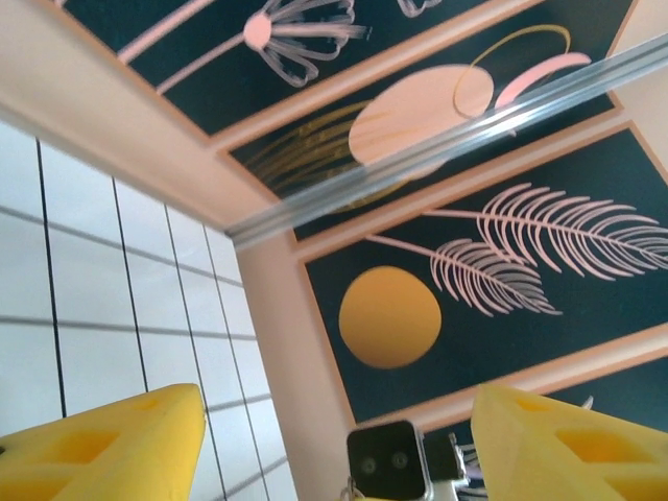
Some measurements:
the spot at pixel x=380, y=71 z-depth ... 21.7 inches
the spot at pixel x=325, y=150 z distance from camera ... 27.0 inches
depth reading for the spot at pixel x=187, y=450 ... 3.4 inches
